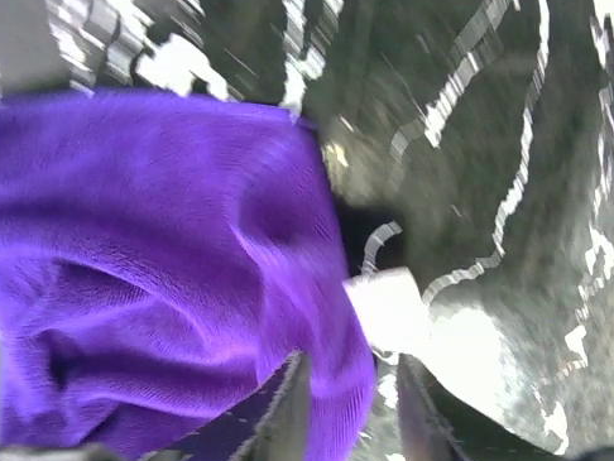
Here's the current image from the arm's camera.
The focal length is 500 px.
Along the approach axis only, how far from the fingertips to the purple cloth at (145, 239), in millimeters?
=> 51
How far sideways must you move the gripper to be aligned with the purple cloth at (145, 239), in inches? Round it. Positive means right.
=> -3
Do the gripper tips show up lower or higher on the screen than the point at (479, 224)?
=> lower
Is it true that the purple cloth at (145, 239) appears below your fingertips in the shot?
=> no
